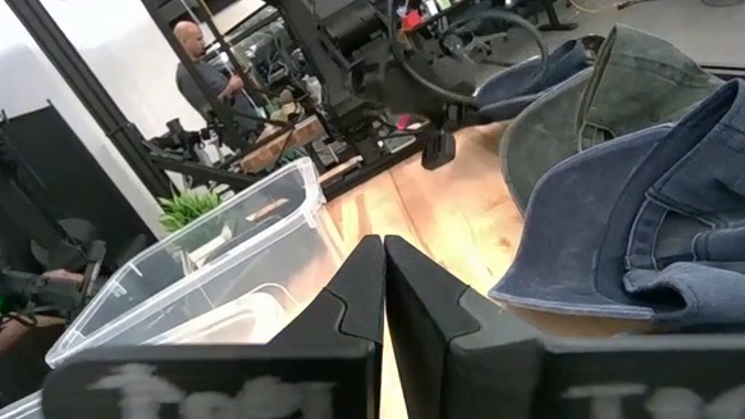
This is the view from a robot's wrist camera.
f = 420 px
Distance from the fingertips to the hat near (649, 81): 0.429 metres.
